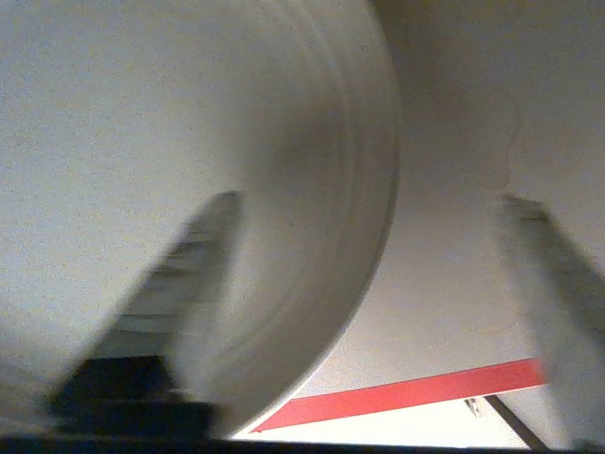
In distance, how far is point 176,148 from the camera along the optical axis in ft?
0.526

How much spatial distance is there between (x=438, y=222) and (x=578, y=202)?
0.054 m

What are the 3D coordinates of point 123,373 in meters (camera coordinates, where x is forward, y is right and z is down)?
(0.073, -0.031, 0.026)

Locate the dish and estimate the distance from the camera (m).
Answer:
[123,125], 0.161 m

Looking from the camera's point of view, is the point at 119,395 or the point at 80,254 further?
the point at 80,254

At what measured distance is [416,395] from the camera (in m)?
0.144

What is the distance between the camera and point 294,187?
15.5 cm

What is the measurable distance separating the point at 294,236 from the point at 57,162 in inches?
3.73

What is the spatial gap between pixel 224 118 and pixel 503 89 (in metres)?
0.108

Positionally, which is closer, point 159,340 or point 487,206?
point 159,340

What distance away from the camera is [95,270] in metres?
0.161

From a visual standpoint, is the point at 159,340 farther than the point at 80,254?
No

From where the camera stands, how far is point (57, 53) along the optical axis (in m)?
0.162

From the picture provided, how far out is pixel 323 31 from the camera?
5.67 inches

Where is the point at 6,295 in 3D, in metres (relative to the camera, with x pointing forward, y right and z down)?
(0.160, -0.109, 0.025)

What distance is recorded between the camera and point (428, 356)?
0.478 ft

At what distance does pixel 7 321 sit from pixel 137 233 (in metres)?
0.056

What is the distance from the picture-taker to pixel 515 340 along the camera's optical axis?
0.142m
